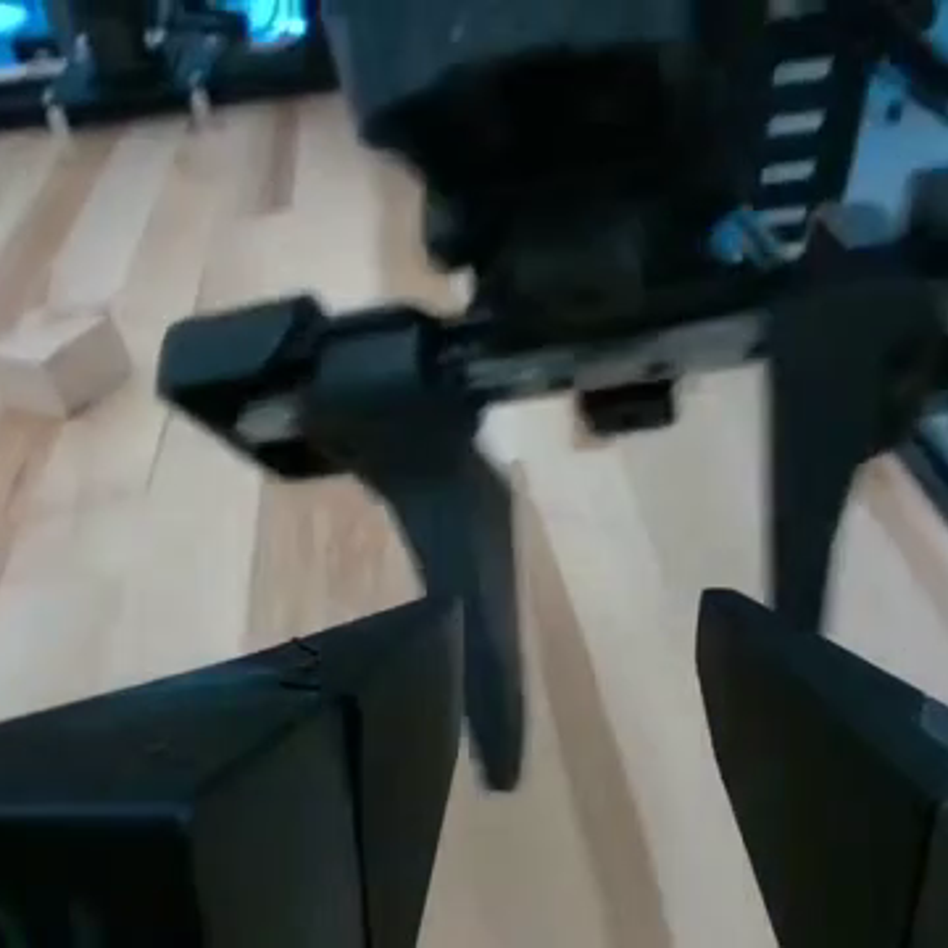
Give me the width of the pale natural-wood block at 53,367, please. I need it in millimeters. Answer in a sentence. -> The real-world width of the pale natural-wood block at 53,367 is close to 55mm.
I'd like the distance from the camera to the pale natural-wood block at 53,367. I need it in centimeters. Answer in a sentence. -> Measured from the camera, the pale natural-wood block at 53,367 is 35.2cm away.
